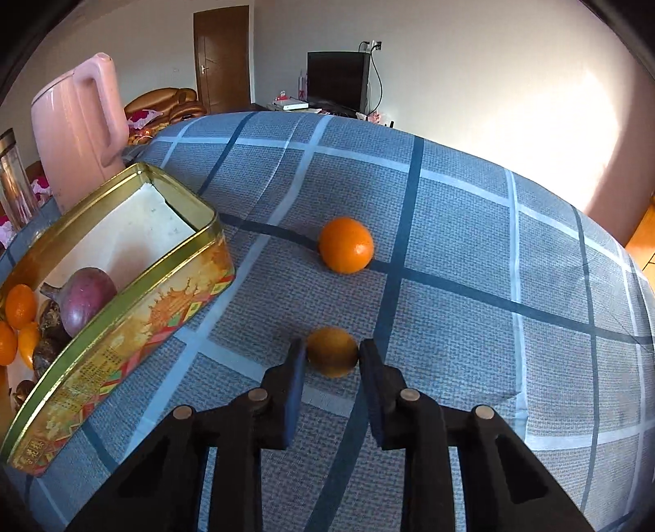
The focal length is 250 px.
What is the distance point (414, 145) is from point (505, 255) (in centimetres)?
13.6

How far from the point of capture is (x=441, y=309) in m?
0.159

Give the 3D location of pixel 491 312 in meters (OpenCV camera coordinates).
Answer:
(0.117, 0.023, 0.156)

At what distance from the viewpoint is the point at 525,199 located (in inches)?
7.36

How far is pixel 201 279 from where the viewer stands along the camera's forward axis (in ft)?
0.456

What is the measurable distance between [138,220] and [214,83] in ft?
13.750

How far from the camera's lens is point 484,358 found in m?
0.135

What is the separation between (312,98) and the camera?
168.0cm

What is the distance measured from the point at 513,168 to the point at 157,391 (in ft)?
4.333

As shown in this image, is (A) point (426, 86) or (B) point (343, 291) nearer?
(B) point (343, 291)

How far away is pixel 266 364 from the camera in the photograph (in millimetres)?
130

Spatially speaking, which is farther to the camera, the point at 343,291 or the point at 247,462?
the point at 343,291

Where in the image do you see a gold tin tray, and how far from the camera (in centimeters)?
[123,315], 9.7 centimeters

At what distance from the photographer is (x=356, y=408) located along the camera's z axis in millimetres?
118

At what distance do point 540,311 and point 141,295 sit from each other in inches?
10.80

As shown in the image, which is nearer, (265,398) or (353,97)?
(265,398)

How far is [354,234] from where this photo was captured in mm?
159

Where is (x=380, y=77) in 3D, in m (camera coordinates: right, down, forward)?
(0.313, -1.282, 1.173)

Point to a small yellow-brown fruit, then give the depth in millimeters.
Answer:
(333, 351), 116 millimeters
